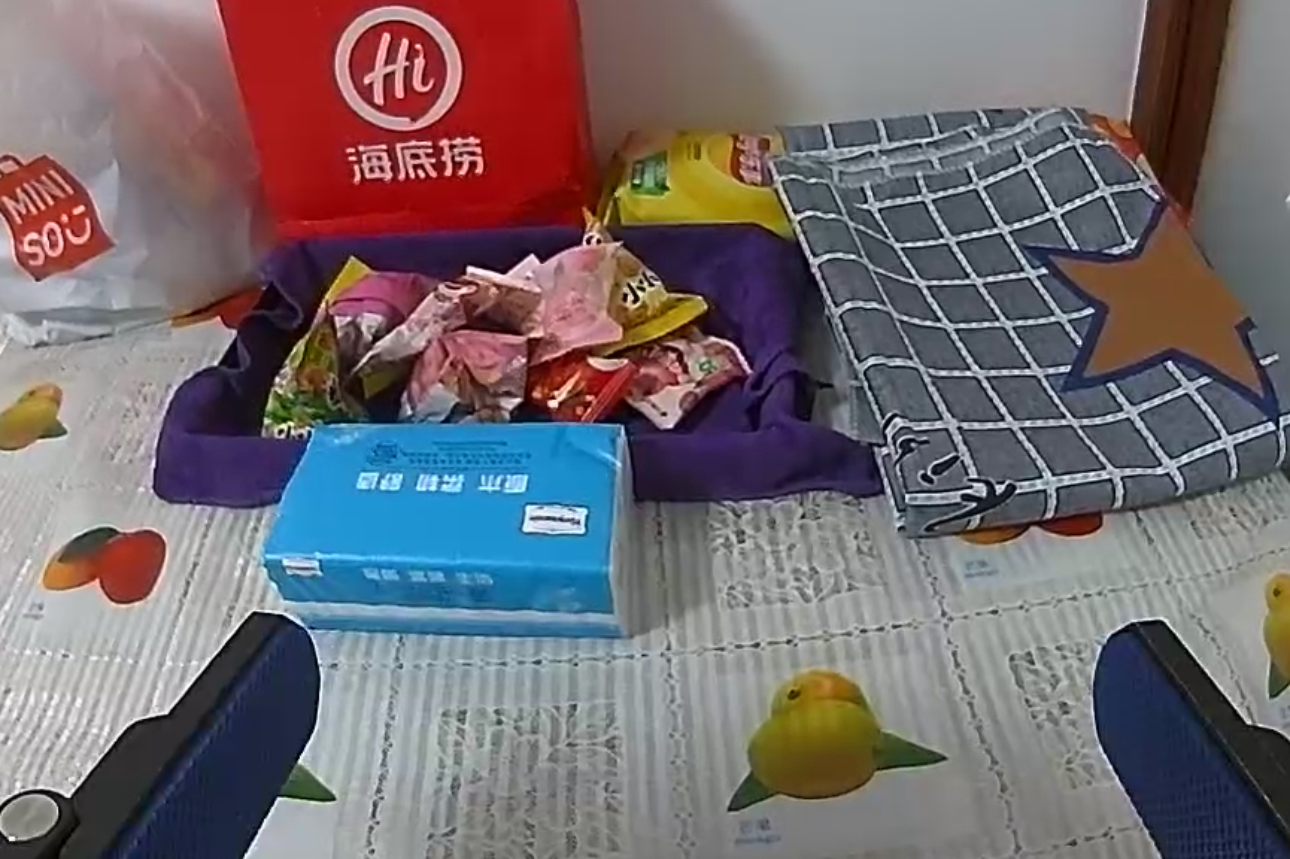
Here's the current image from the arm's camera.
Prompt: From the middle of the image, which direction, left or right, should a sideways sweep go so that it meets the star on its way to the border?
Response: Right

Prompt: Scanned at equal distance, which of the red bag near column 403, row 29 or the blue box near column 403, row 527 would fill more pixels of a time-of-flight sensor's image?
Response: The red bag

